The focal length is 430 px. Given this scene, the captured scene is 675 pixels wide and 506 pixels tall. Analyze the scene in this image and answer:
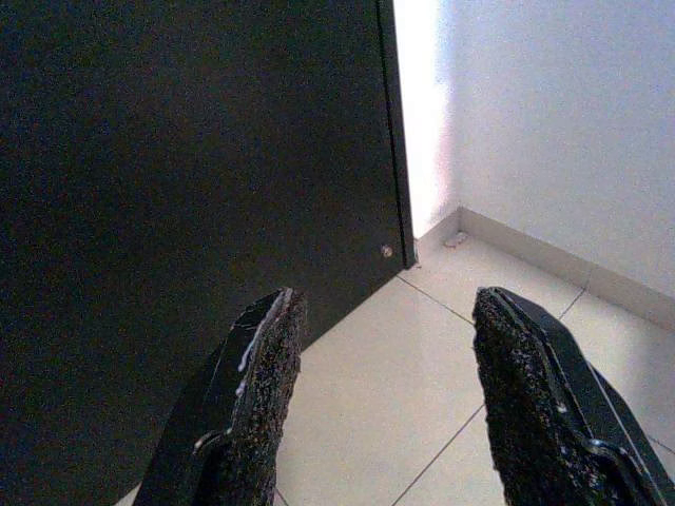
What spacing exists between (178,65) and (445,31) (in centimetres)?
59.6

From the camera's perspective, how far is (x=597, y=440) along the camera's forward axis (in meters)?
0.063

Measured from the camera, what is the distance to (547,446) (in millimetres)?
68

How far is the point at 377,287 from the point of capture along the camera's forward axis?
116.4cm

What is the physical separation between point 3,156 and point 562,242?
1.089 meters

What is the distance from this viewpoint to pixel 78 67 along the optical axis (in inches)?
20.97

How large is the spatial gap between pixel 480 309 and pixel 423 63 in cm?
93.3

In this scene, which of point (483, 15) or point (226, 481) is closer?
point (226, 481)

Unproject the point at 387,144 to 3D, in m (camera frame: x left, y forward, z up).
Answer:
(-0.104, 0.949, 0.221)

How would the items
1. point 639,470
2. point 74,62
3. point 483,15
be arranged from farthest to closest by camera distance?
1. point 483,15
2. point 74,62
3. point 639,470

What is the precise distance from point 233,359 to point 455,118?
1.079m

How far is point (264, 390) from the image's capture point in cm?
8.0

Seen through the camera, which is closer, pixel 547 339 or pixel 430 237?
pixel 547 339

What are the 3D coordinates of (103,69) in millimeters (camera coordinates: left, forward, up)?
(306, 551, 226)

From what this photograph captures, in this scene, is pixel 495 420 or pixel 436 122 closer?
pixel 495 420

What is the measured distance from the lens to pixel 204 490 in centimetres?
6.2

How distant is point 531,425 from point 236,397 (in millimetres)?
50

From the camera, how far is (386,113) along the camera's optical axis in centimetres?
90.7

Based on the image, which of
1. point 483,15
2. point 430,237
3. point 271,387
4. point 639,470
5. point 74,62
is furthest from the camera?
point 430,237

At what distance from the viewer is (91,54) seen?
0.536m

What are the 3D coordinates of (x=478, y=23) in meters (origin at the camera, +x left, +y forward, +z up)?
(-0.289, 0.894, 0.462)

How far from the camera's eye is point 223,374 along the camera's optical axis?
2.98 inches

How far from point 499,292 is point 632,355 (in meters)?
1.027
